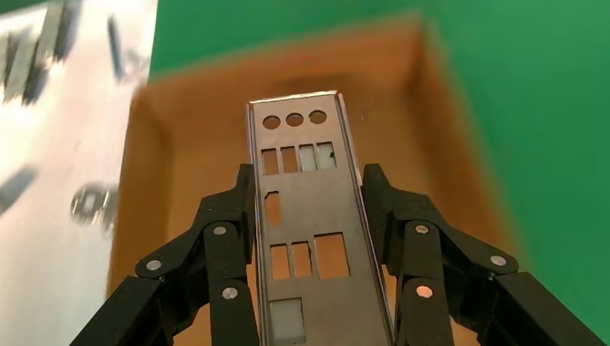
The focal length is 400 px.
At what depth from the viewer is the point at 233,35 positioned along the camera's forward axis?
1.079ft

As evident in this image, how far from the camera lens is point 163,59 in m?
0.330

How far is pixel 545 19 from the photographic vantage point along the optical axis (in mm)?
292

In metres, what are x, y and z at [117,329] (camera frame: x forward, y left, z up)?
(0.082, 0.040, -0.033)

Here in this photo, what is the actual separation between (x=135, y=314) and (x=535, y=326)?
0.087 metres

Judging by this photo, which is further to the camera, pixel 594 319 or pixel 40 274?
pixel 40 274

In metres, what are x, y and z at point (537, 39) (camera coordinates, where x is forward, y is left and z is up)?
(0.286, -0.164, 0.094)

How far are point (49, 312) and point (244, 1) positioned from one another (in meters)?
0.337

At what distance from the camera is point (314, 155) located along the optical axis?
0.167 m

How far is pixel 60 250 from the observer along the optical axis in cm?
38.6

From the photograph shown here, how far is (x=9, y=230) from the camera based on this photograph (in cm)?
40.8

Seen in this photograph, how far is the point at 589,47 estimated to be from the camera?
27.8cm

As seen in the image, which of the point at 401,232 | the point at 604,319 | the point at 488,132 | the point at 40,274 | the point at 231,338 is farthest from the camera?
the point at 40,274

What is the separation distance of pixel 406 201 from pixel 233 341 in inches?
3.04

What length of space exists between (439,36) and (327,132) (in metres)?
0.176

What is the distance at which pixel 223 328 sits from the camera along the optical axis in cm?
8.4
